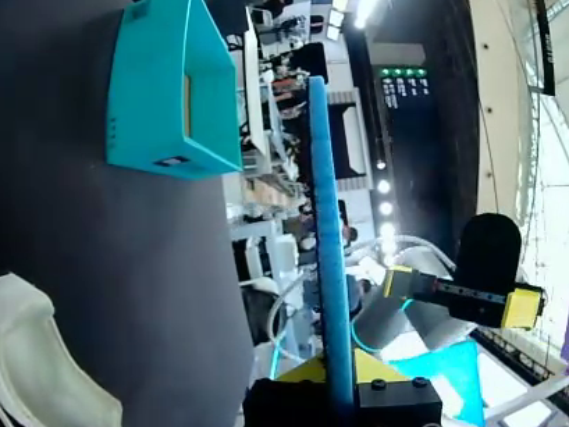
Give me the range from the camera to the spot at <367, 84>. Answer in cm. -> Approximately 608.5 cm
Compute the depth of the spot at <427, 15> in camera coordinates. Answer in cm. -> Approximately 538.0 cm
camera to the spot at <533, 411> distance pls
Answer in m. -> Approximately 1.679 m
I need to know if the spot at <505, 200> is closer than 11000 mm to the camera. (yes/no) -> Yes
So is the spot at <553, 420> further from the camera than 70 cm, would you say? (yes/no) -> Yes
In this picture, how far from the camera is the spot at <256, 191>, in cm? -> Approximately 328.5 cm
